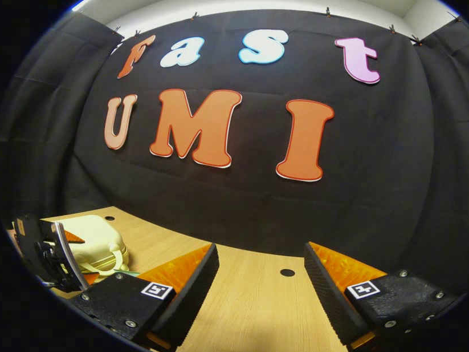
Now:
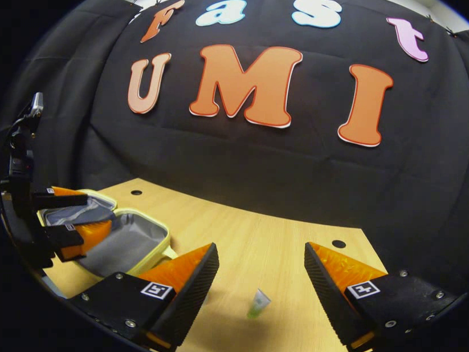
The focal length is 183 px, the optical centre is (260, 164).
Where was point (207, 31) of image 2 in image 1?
[168, 73]
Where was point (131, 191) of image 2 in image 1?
[105, 217]
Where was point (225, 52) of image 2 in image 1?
[178, 97]
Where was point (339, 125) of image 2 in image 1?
[277, 163]
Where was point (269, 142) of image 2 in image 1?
[215, 180]
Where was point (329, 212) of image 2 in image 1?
[278, 243]
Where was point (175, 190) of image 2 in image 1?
[142, 219]
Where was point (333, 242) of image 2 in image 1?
[281, 270]
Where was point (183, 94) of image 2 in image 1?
[146, 134]
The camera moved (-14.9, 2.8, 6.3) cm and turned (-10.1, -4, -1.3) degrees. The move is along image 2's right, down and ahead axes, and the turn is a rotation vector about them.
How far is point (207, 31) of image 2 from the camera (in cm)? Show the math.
In image 1: (168, 73)
Lens distortion: too large to triangulate
Estimated depth ≈ 52.8 cm
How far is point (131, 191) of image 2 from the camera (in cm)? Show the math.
In image 1: (105, 217)
Lens distortion: too large to triangulate
Estimated depth ≈ 64.7 cm
